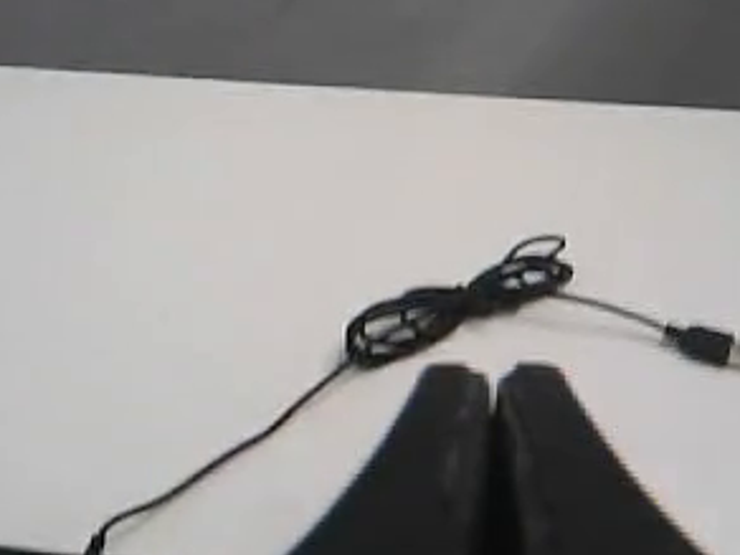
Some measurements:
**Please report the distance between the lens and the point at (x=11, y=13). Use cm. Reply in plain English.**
The distance between the lens and the point at (x=11, y=13) is 116.5 centimeters.

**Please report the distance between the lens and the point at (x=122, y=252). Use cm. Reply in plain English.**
The distance between the lens and the point at (x=122, y=252) is 59.9 centimeters.

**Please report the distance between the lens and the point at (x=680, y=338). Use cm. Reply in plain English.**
The distance between the lens and the point at (x=680, y=338) is 53.0 centimeters.

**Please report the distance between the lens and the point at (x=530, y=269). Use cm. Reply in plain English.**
The distance between the lens and the point at (x=530, y=269) is 56.4 centimeters.

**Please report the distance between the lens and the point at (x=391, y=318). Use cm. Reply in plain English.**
The distance between the lens and the point at (x=391, y=318) is 54.9 centimeters.

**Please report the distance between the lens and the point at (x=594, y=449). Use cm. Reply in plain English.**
The distance between the lens and the point at (x=594, y=449) is 9.8 centimeters.

